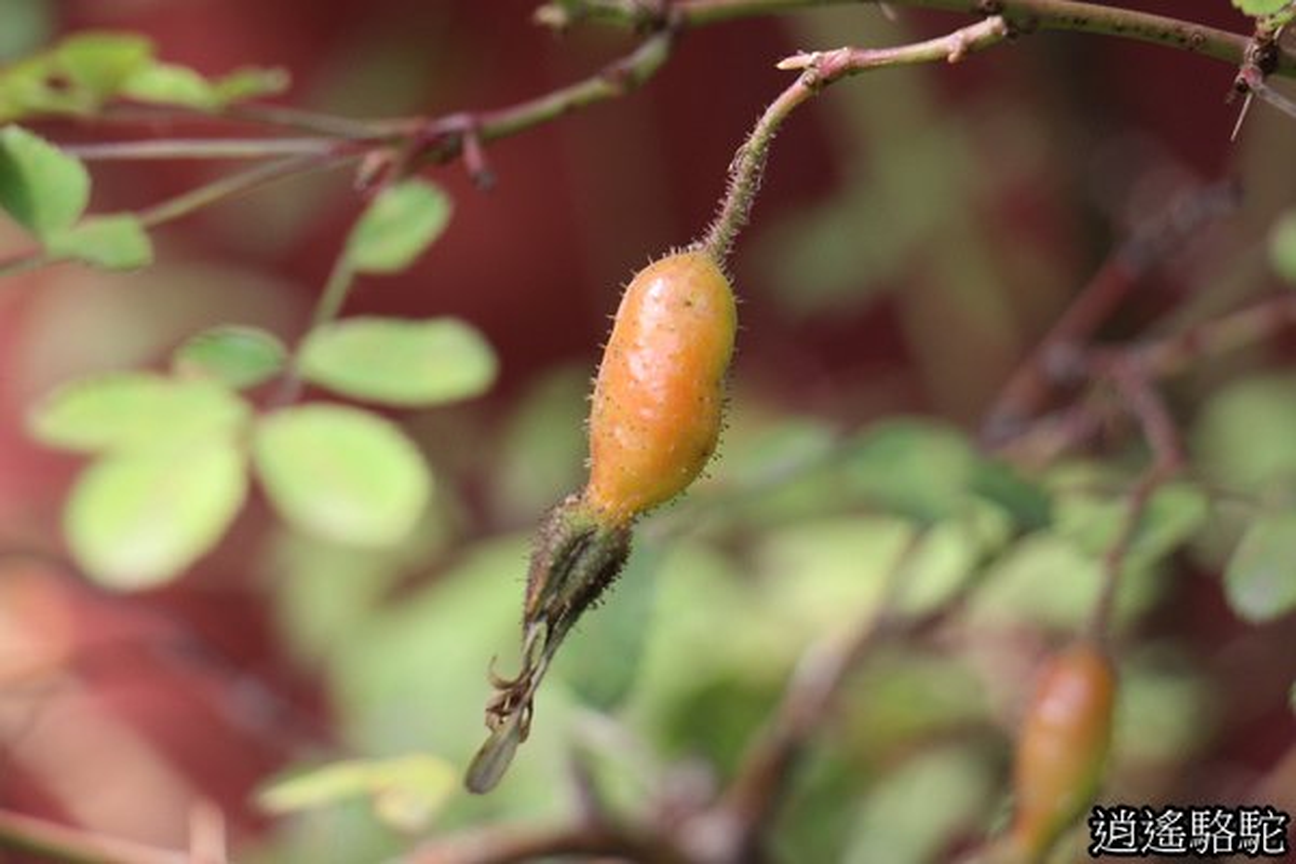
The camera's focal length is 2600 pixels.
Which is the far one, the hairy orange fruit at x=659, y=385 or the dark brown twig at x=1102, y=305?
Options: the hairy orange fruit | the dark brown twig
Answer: the dark brown twig
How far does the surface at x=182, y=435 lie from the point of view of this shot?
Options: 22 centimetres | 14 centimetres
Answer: 22 centimetres
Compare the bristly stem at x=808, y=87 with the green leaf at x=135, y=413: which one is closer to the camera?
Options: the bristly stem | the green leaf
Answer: the bristly stem
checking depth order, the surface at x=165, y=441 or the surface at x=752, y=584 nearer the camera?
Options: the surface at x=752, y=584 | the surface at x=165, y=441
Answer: the surface at x=165, y=441
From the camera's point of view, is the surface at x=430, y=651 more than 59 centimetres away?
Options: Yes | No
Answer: No
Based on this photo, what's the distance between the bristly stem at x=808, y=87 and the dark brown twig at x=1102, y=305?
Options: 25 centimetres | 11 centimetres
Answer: 11 centimetres
